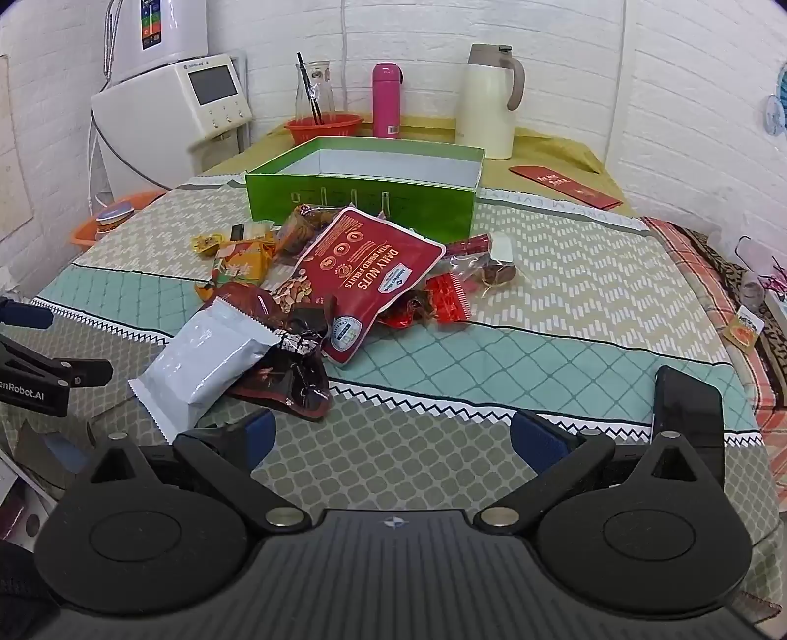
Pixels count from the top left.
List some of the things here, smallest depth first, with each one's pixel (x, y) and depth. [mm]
1. black smartphone: [684, 404], 217 mm
2. white plastic packet: [220, 342], 233 mm
3. red Daily Nuts bag: [365, 261], 303 mm
4. orange snack packet: [246, 262], 332 mm
5. brown snack package: [305, 221], 347 mm
6. green cardboard box: [429, 188], 359 mm
7. red envelope: [564, 185], 601 mm
8. white thermos jug: [494, 83], 622 mm
9. pink thermos bottle: [387, 78], 688 mm
10. glass pitcher: [315, 104], 719 mm

